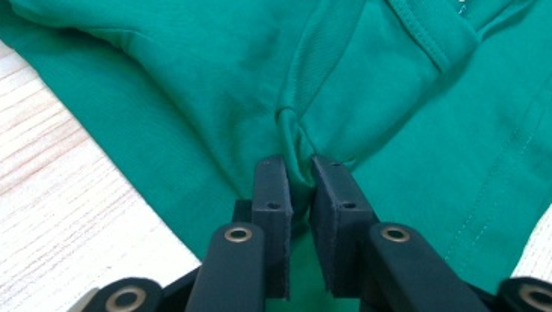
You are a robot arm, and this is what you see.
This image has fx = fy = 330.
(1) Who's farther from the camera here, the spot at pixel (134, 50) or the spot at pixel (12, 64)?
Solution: spot at pixel (12, 64)
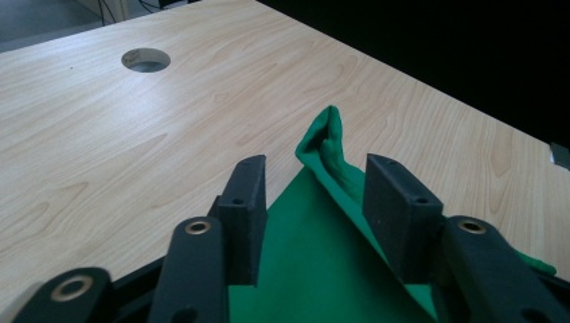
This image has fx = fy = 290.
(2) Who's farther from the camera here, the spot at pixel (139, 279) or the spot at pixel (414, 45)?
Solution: spot at pixel (414, 45)
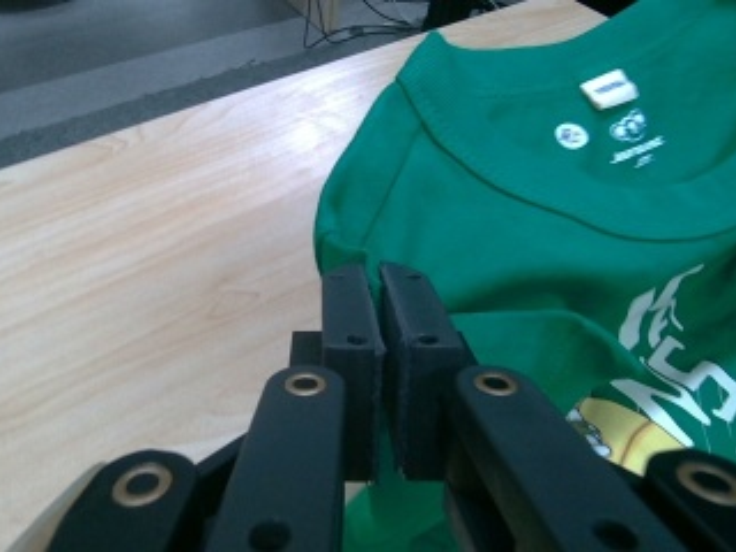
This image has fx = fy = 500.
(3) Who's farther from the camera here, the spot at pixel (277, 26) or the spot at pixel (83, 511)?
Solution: spot at pixel (277, 26)
